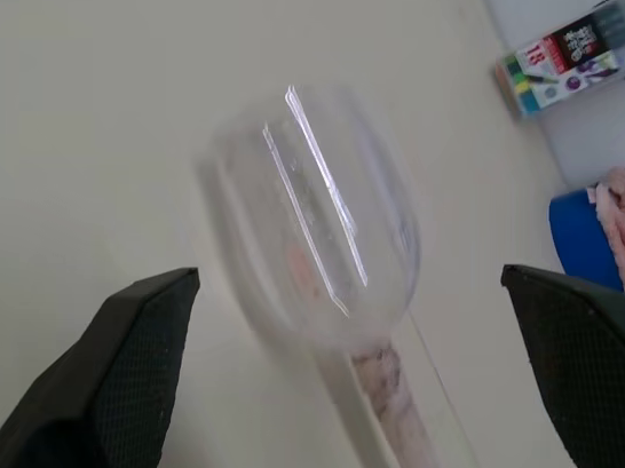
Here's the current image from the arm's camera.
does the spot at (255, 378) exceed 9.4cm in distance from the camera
Yes.

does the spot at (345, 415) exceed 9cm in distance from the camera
Yes.

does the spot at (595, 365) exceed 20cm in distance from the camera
No.

